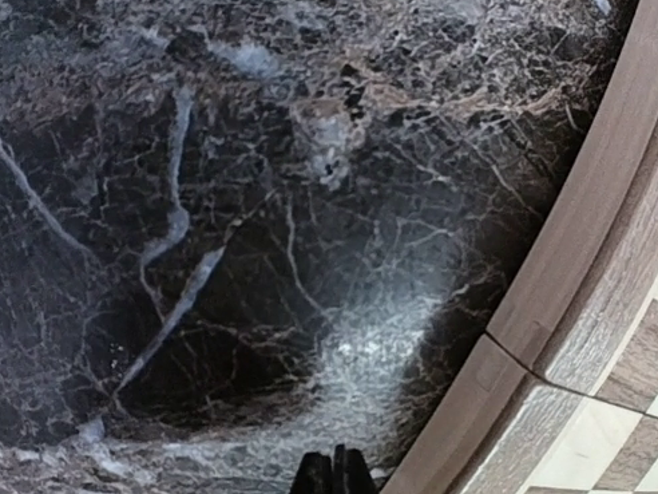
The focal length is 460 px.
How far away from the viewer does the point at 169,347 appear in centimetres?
9.9

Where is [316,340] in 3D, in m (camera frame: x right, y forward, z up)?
(-0.003, 0.106, -0.022)

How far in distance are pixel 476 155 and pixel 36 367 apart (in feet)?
0.385

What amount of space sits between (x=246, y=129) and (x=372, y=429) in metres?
0.082

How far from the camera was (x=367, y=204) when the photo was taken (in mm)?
100

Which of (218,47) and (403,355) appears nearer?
(218,47)

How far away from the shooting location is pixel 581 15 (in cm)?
9.9

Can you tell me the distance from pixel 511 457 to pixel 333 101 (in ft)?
0.297

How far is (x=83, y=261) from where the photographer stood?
9.0 centimetres

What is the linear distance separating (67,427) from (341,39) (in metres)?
0.114

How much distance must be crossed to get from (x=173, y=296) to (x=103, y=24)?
0.060m

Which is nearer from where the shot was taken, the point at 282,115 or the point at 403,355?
the point at 282,115

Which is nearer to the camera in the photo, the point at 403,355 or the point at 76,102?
the point at 76,102

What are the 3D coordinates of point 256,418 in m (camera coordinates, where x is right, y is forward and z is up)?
(-0.018, 0.108, -0.043)

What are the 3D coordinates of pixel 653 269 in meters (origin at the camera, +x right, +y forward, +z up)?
(0.076, 0.090, -0.006)

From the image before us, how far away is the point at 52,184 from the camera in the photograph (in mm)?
84

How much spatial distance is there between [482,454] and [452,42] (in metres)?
0.095

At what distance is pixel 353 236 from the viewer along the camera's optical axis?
101 millimetres

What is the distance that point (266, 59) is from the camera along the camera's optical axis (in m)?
0.087

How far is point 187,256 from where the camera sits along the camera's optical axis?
9.5cm

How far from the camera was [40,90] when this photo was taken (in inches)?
3.09
